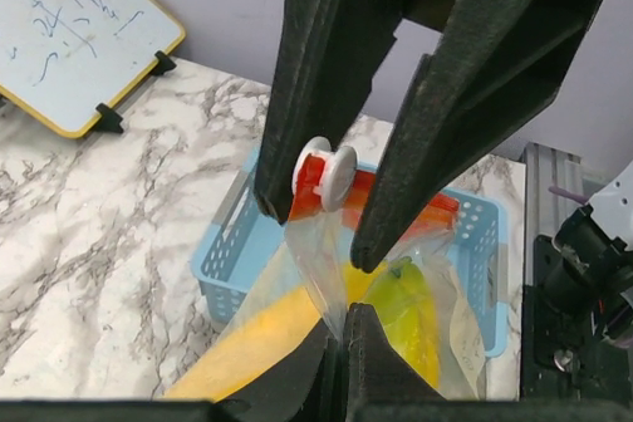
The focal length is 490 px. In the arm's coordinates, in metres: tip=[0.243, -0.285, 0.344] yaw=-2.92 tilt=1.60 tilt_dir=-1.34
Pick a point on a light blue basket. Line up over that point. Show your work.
Light blue basket: at (240, 240)
Spot straight below the gripper: (348, 315)
Offset right in the image ≈ -0.082 m
Offset up in the image ≈ 0.287 m
Image right, in the arm's axes = (cos(yaw), sin(yaw)) = (cos(-2.92), sin(-2.92)) = (-0.976, -0.220)
Image up, in the arm's axes = (-sin(yaw), cos(yaw)) = (0.220, -0.976)
Move = offset right × image right + offset up × image up = -0.082 × (-0.976, -0.220) + 0.287 × (0.220, -0.976) = (0.143, -0.262) m
New position = tip + move = (0.243, -0.285) + (0.143, -0.262) = (0.386, -0.547) m
Distance to move = √(0.143² + (-0.262)²) = 0.298 m
Lined up already (within 0.02 m)? 0.298 ≥ 0.02, so no
